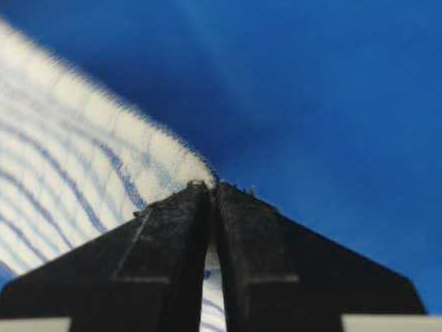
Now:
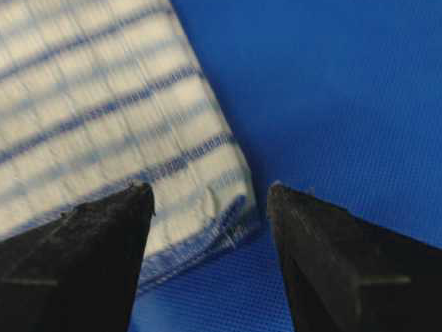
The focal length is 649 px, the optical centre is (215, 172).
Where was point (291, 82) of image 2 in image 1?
[360, 13]
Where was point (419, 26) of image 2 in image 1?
out of view
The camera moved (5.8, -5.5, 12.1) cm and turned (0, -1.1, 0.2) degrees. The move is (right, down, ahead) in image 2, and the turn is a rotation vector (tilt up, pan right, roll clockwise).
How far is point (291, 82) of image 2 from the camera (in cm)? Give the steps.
Match in image 1: (360, 13)
Lens distortion: small
Corrected for the turn = (360, 13) rotated by (0, 1.1, -0.2) degrees = (373, 12)
Disparity in x = 373 - 291 = 82 px
Pixels from centre = 373 - 215 = 158 px
Depth = (focal length * move right - pixels from centre * move ahead) / disparity = (649 * 5.8 - 158 * 12.1) / 82 = (3764.2 - 1911.8) / 82 = 1852.4 / 82 = 22.6 cm
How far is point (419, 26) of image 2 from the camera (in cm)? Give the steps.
Match in image 1: out of view, so can't triangulate
Depth by eye ≈ 24.0 cm
